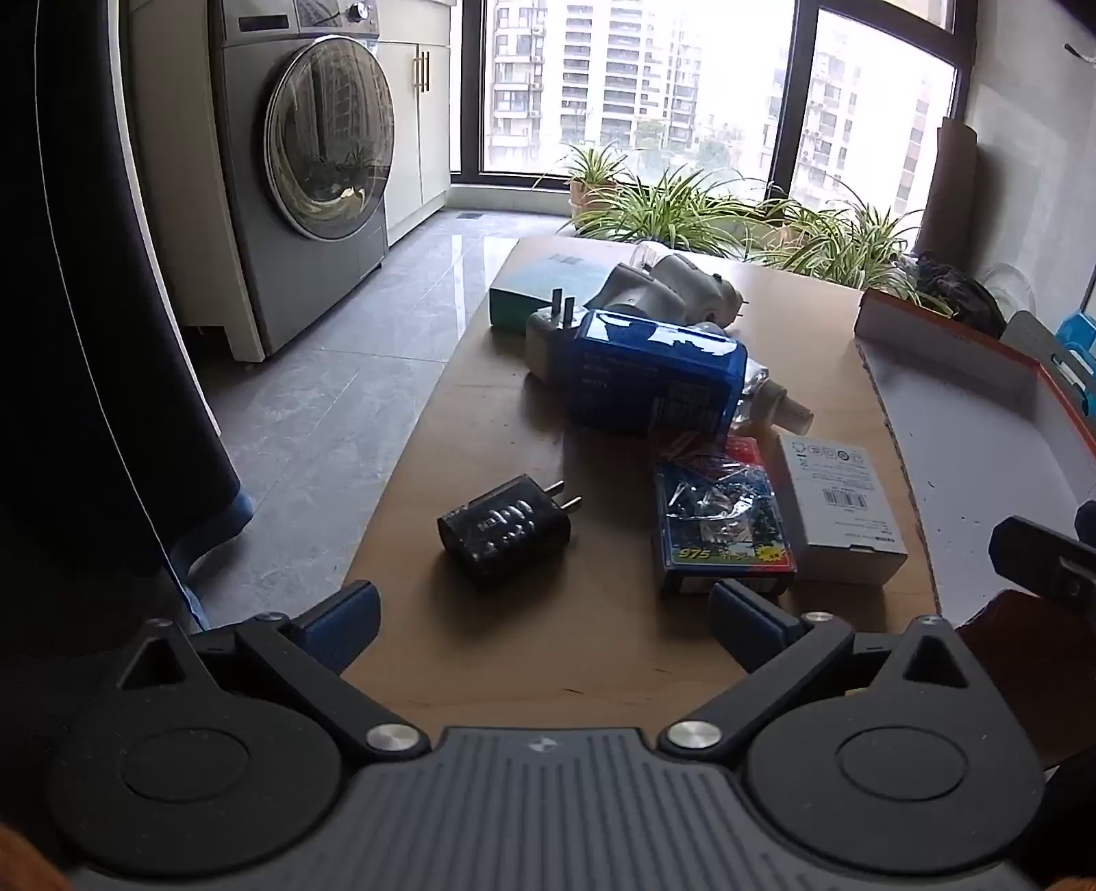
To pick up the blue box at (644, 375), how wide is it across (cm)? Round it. 6 cm
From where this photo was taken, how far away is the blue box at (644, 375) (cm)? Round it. 25 cm
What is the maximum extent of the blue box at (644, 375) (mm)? 86 mm
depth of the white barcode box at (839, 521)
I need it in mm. 205 mm
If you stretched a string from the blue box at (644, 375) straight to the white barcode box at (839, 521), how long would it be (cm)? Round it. 12 cm
